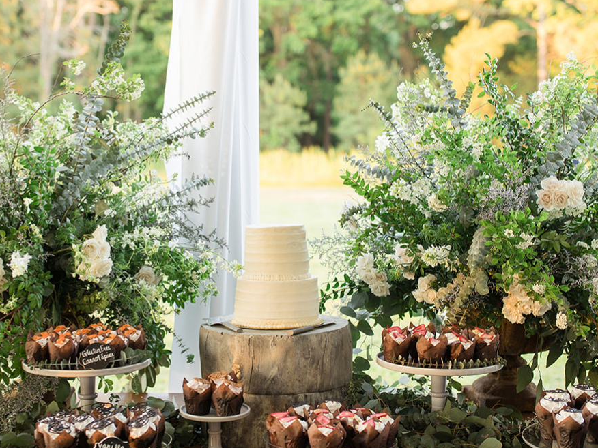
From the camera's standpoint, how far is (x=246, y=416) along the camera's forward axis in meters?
1.76

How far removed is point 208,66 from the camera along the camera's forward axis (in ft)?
7.37

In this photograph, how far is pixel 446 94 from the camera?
204cm

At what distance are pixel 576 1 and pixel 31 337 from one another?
3946 millimetres

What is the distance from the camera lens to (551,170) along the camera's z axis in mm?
1833

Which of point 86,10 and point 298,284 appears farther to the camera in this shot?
point 86,10

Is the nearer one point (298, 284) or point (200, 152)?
point (298, 284)

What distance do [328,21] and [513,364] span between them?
343 cm

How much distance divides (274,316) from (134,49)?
3278 mm

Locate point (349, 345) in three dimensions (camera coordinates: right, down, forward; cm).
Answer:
(12, 28, 188)

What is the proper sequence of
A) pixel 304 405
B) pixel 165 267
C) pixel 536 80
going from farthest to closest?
pixel 536 80 → pixel 165 267 → pixel 304 405

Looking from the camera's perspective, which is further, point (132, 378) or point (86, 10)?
point (86, 10)

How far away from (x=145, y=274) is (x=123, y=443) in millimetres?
462

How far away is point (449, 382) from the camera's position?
208 cm

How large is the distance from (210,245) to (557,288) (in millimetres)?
950

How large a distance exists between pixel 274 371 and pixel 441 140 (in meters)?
0.65

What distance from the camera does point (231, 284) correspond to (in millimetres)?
2294

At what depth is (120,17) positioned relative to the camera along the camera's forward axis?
16.0 ft

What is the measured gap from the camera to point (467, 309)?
1924 millimetres

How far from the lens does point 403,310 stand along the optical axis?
2.06 meters

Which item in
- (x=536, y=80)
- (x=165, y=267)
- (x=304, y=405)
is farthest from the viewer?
(x=536, y=80)

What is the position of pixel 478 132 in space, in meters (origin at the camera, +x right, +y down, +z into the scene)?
(0.43, -0.22, 1.91)

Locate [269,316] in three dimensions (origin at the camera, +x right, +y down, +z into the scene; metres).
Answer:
(-0.07, 0.21, 1.81)
